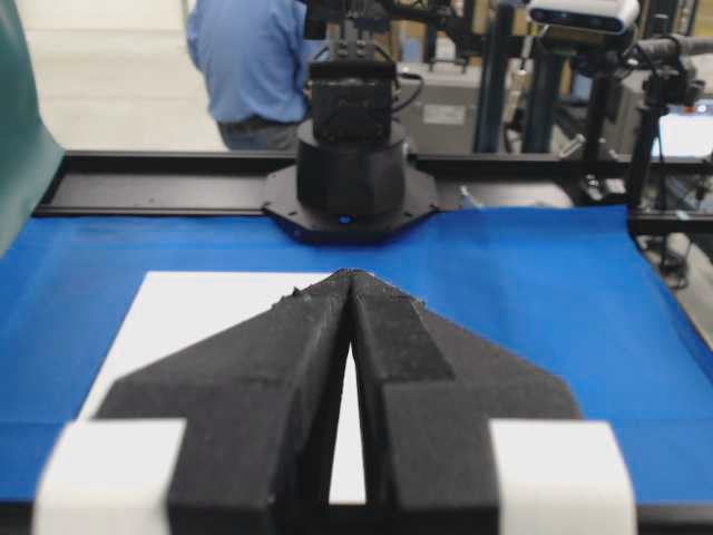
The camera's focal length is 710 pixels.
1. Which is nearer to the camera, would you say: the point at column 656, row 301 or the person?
The point at column 656, row 301
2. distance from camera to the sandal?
Not visible
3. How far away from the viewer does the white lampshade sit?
Not in this picture
